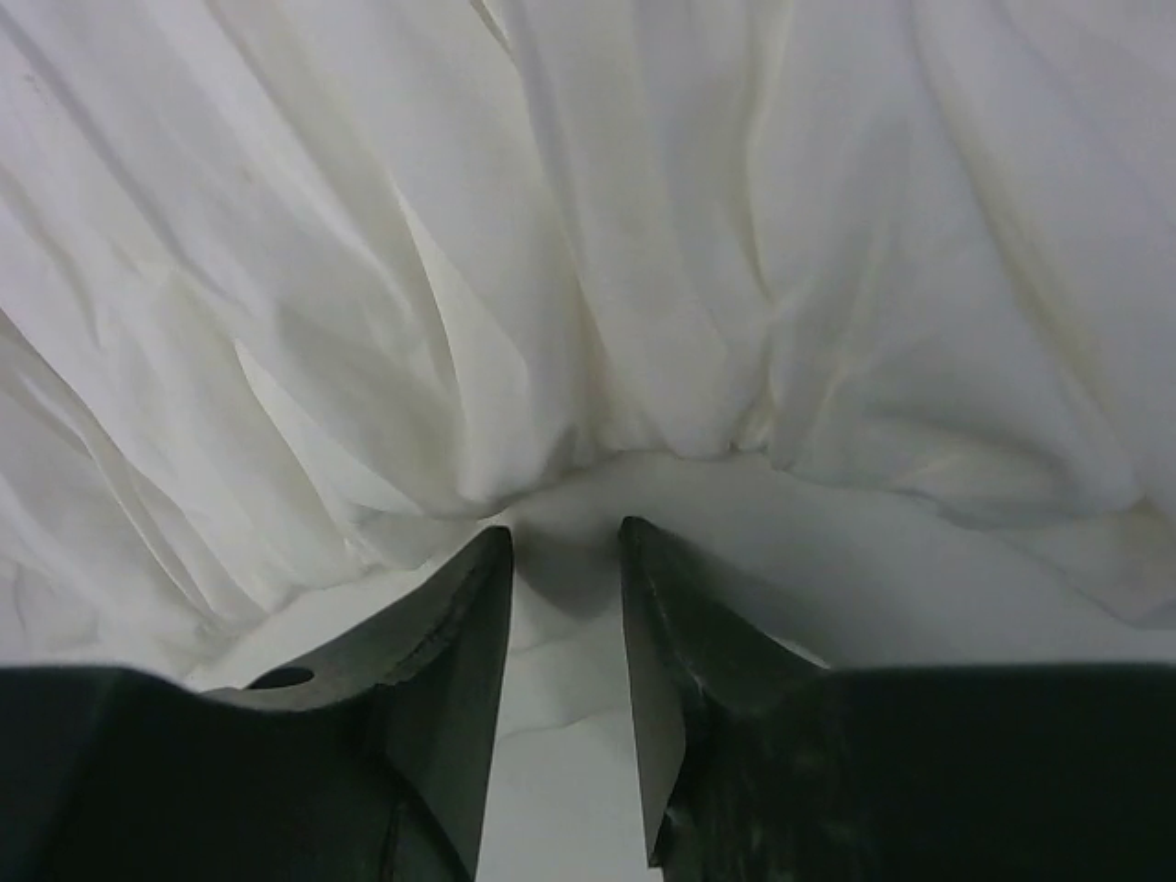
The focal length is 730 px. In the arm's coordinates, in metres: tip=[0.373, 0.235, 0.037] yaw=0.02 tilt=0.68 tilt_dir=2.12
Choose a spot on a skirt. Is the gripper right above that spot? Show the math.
Skirt: pixel (734, 221)
Spot straight below the gripper: (573, 533)
Offset right in the image ~ 0.030 m
Offset up in the image ~ 0.061 m
Image right, in the arm's axes = (cos(yaw), sin(yaw)) = (cos(0.02), sin(0.02)) = (1.000, 0.020)
Image up, in the arm's axes = (-sin(yaw), cos(yaw)) = (-0.020, 1.000)
Move = offset right * image right + offset up * image up = 0.030 * (1.000, 0.020) + 0.061 * (-0.020, 1.000) = (0.029, 0.062) m
Goal = tip + move = (0.373, 0.235) + (0.029, 0.062) = (0.402, 0.297) m
Distance to move = sqrt(0.029**2 + 0.062**2) = 0.068 m
Lined up (within 0.02 m)? 0.068 >= 0.02, so no
